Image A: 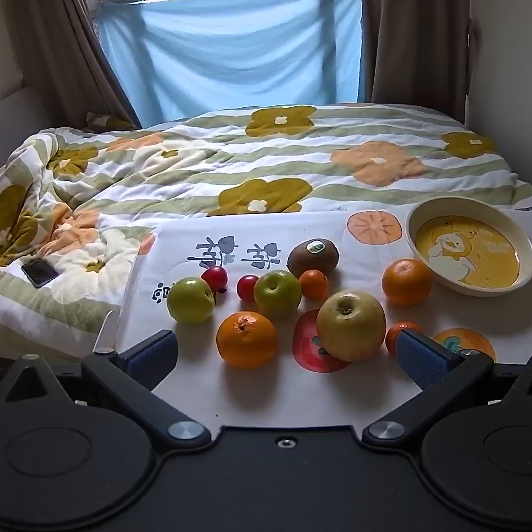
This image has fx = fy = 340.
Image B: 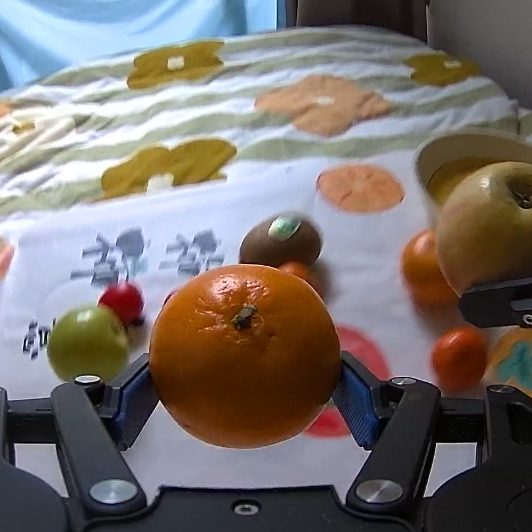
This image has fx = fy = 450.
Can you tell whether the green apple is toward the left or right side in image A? right
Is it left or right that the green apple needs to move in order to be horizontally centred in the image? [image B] right
